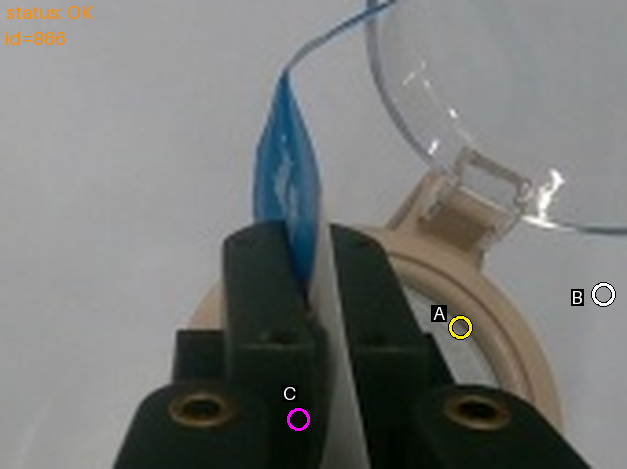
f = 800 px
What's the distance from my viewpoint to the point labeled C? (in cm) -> 8.6 centimeters.
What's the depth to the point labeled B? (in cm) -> 29.5 centimeters.
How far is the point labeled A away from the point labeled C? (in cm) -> 9.3 centimeters.
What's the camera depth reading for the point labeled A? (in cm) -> 17.3 centimeters.
